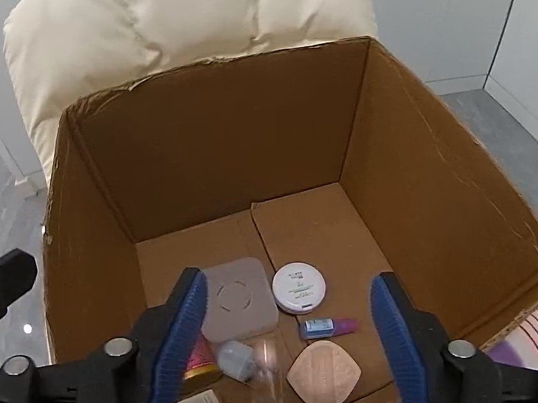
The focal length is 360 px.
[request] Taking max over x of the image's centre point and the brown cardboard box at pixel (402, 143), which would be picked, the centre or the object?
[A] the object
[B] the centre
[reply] A
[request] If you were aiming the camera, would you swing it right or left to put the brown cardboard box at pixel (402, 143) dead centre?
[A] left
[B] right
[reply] B
